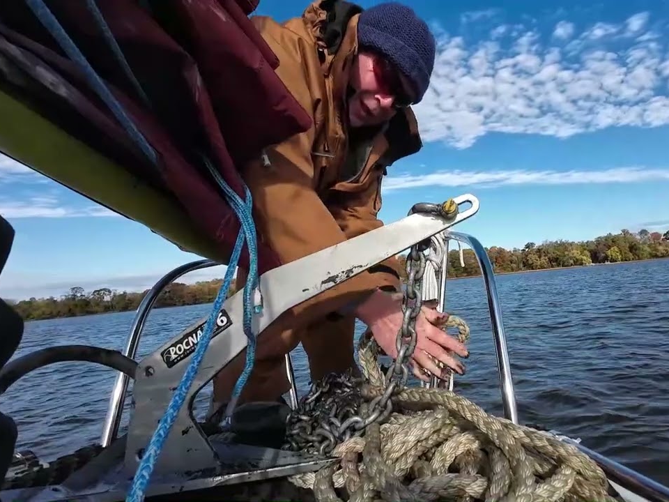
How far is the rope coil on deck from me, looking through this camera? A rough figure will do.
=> 67cm
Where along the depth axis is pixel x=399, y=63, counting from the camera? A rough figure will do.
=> 88cm
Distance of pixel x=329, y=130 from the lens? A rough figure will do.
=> 91cm
